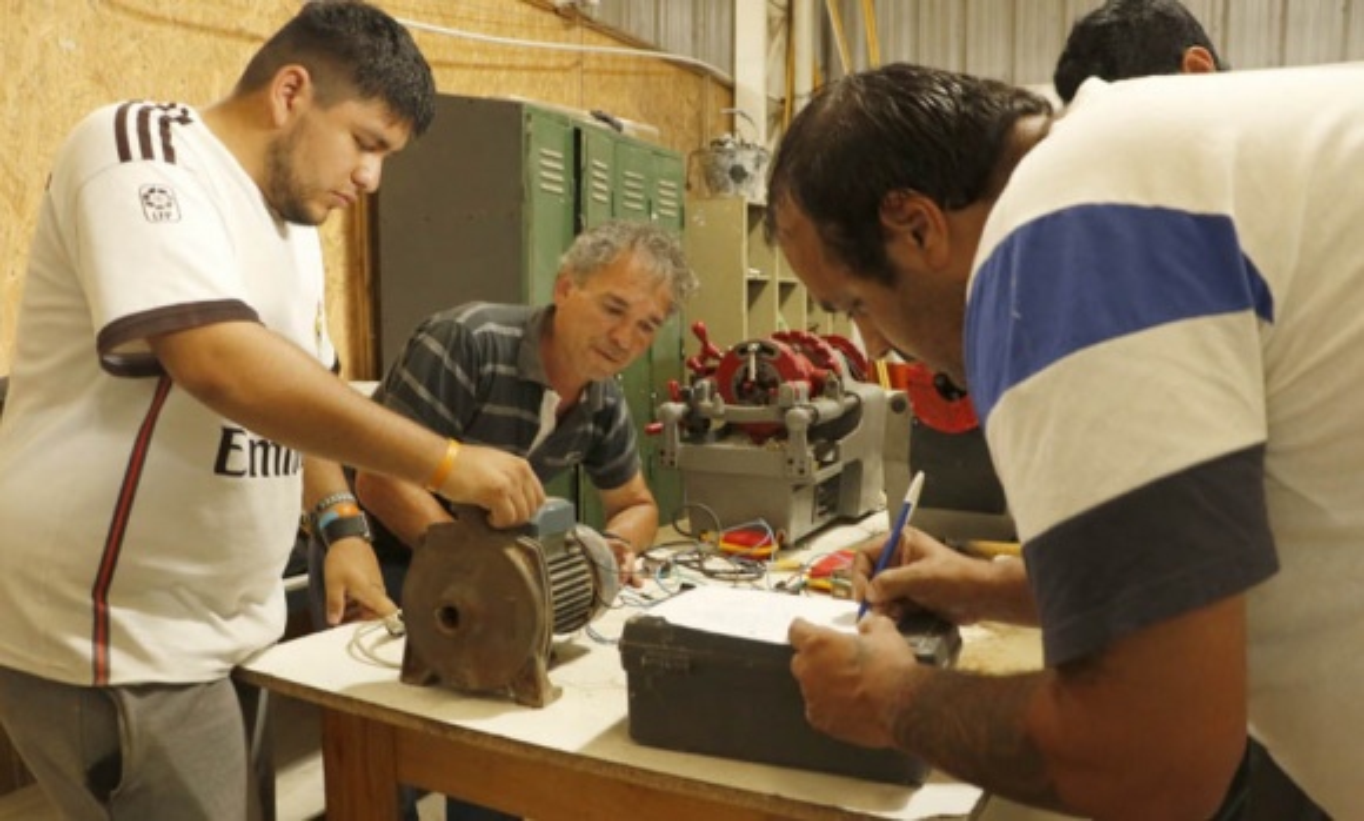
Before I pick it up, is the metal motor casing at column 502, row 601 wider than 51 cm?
no

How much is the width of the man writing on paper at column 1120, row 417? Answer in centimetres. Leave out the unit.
51.7

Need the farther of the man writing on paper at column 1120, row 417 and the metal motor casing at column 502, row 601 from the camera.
metal motor casing

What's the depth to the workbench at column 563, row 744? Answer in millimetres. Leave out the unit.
1814

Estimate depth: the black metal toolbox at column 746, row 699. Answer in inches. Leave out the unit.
68.4

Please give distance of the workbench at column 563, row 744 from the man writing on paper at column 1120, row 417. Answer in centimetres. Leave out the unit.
90.2

